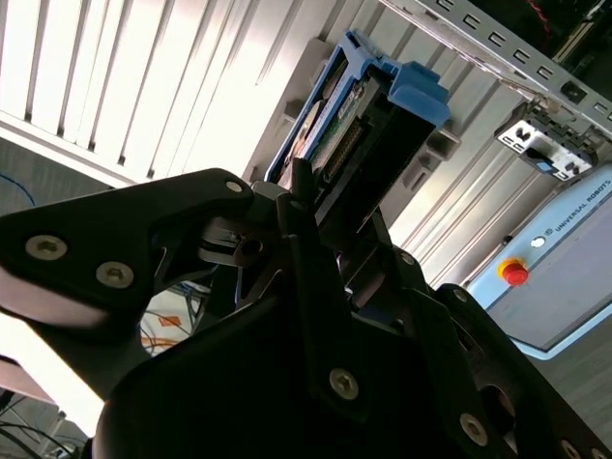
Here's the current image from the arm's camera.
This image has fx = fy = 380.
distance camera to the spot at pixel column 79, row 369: 0.064 metres
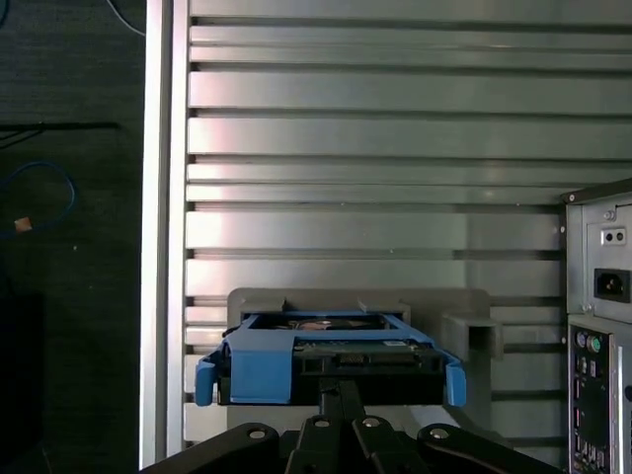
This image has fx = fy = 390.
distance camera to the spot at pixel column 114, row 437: 1.116 metres
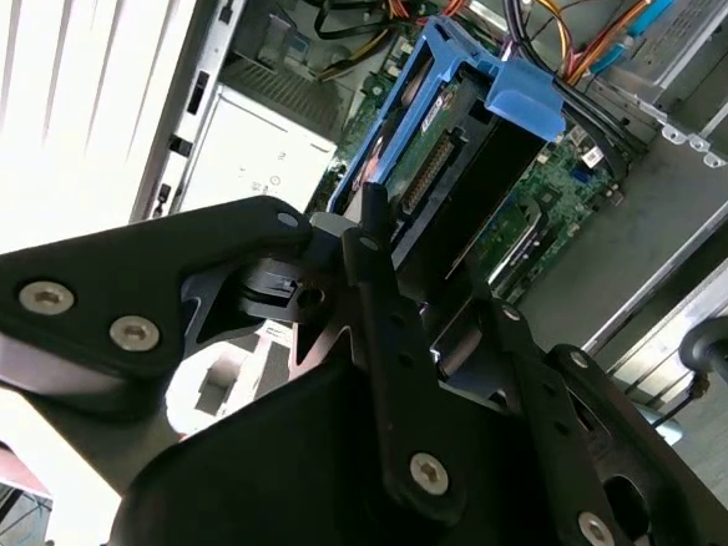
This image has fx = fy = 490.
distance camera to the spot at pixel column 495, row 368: 0.106 metres
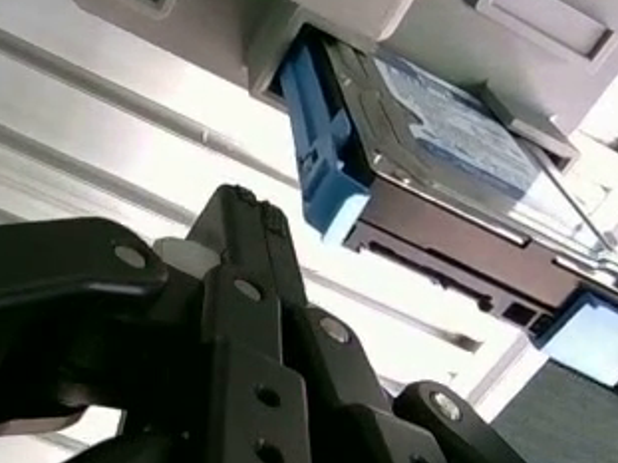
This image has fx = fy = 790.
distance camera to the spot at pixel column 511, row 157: 0.277 metres
